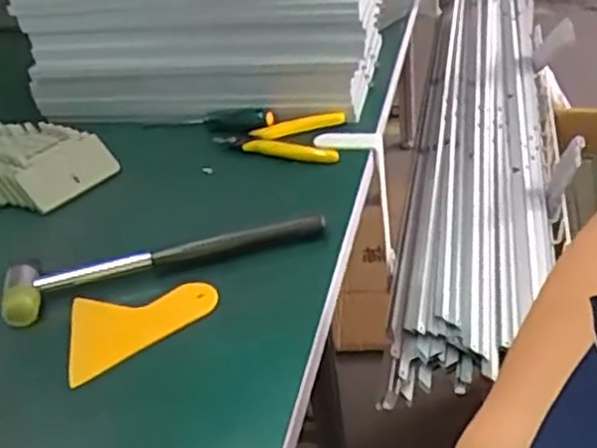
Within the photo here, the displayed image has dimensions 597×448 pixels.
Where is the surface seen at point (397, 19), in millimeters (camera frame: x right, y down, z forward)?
(122, -251, 863)

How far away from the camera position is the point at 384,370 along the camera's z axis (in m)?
0.648

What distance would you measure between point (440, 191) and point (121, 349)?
0.447 m

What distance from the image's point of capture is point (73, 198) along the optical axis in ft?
2.110

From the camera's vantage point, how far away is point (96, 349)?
473 mm

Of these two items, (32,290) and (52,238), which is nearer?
(32,290)

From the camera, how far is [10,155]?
2.092ft

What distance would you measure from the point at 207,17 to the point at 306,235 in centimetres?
23.8

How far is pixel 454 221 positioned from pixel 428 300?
0.123 metres

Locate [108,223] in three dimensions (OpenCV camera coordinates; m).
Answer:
(-0.173, -0.001, 0.653)

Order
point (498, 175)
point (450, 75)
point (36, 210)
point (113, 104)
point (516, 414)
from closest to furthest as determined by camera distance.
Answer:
1. point (516, 414)
2. point (36, 210)
3. point (113, 104)
4. point (498, 175)
5. point (450, 75)

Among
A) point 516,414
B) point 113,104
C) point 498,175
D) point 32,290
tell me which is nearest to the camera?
point 516,414

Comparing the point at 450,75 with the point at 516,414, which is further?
the point at 450,75

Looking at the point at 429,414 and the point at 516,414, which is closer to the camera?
the point at 516,414

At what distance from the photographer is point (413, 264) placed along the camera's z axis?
2.322ft

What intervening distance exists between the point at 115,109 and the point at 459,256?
38.5 centimetres

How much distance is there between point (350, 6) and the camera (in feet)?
2.037

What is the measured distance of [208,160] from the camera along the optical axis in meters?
0.670

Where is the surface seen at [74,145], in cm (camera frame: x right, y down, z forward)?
(-20.3, -7.1, 65.0)

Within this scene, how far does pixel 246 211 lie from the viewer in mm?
668

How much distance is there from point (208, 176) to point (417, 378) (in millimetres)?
268

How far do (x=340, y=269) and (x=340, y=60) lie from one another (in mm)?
232

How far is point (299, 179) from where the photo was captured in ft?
2.118
